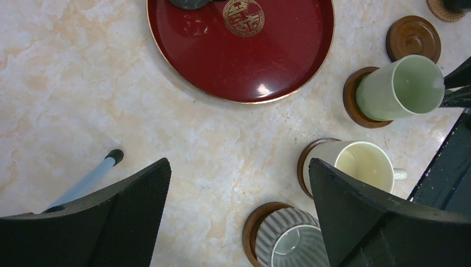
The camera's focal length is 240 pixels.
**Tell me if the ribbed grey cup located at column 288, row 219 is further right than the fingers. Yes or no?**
Yes.

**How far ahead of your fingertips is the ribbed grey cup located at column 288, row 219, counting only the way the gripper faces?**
Roughly 3 centimetres.

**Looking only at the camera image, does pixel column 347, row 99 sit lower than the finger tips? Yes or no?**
No.

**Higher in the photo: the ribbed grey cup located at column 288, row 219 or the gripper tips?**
The gripper tips.

